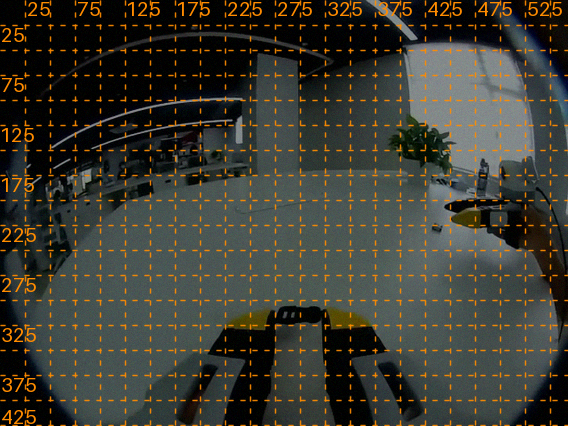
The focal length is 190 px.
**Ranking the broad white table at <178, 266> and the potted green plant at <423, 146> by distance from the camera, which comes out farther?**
The potted green plant is the more distant one.

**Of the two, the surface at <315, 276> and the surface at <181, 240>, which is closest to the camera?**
The nearer one is the surface at <315, 276>.

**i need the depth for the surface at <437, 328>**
Approximately 4.0 inches.

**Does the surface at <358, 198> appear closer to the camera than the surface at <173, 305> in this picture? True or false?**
false

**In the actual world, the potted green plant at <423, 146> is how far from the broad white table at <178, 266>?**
About 39.9 inches apart.

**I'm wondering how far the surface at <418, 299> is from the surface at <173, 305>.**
Straight line: 9.1 inches.

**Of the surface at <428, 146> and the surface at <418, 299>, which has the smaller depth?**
Should be the surface at <418, 299>.

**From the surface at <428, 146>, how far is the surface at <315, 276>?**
Around 35.9 inches, point to point.

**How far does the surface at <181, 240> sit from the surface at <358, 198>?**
It comes to 17.0 inches.

